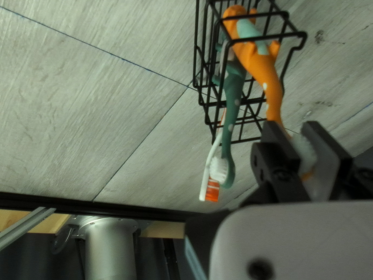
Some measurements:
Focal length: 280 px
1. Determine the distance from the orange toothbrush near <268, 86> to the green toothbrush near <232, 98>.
Roughly 56 mm
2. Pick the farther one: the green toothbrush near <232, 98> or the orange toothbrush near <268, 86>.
The green toothbrush
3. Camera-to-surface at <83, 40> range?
Roughly 269 mm
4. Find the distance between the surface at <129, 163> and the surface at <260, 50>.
Roughly 318 mm
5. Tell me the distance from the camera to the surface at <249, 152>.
Roughly 500 mm
